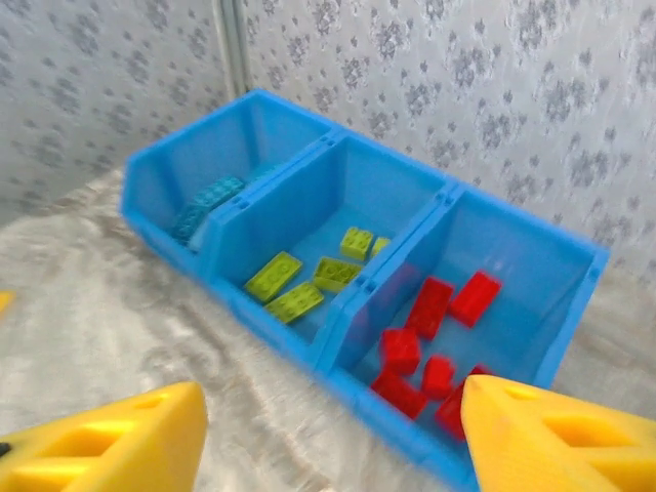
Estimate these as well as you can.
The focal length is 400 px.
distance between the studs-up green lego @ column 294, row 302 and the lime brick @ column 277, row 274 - 4.4 cm
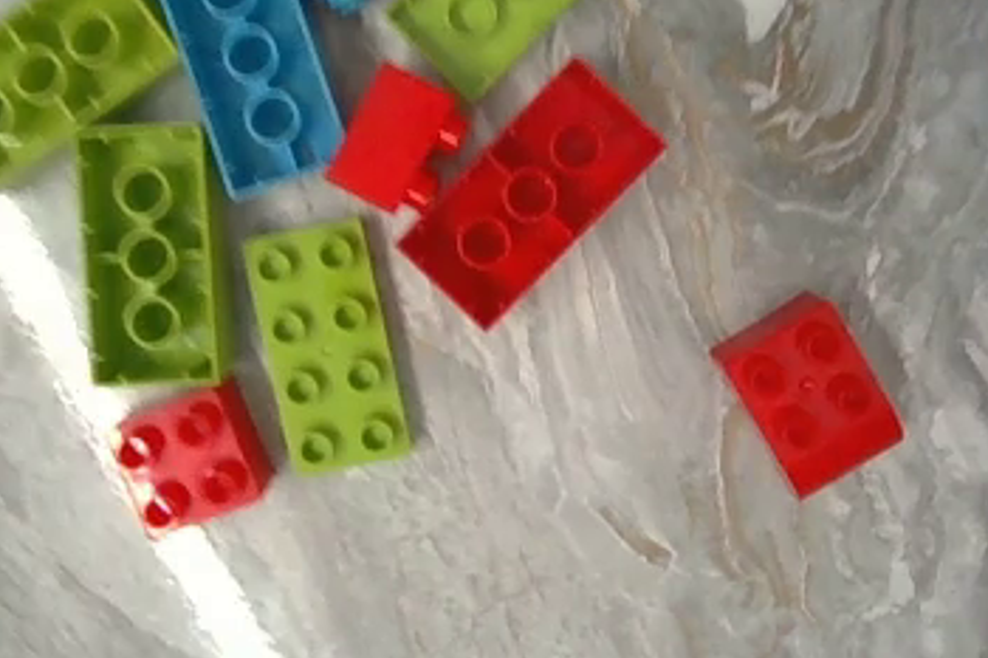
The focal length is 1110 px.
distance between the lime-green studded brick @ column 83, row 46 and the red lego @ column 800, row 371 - 19.5 cm
